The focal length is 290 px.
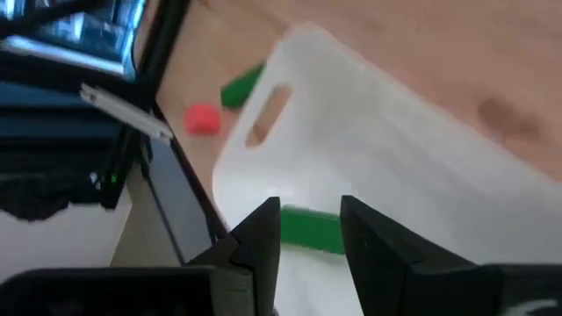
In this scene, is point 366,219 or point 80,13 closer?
point 366,219

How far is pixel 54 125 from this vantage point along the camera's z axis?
7.203 feet

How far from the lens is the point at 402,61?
0.206 meters

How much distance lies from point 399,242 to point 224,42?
359 mm

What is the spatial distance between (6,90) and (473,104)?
2851 mm

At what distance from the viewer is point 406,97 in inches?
7.92

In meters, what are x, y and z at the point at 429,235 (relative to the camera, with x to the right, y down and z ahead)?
(0.093, 0.050, 0.183)

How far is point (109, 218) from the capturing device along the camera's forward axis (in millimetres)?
2766

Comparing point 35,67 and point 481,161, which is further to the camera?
point 35,67

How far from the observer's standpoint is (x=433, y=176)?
7.28 inches

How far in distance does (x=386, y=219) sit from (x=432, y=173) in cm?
12.2

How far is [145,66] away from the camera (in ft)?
1.613

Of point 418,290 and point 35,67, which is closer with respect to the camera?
point 418,290

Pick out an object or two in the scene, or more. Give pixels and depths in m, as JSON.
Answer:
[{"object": "green block", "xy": [313, 230], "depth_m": 0.222}]

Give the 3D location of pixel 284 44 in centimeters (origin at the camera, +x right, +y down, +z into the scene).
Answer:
(-0.1, -7.0, 17.5)

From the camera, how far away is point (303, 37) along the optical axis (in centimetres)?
16.7

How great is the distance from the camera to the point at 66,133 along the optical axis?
2.207 meters

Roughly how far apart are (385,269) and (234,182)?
16.3 cm
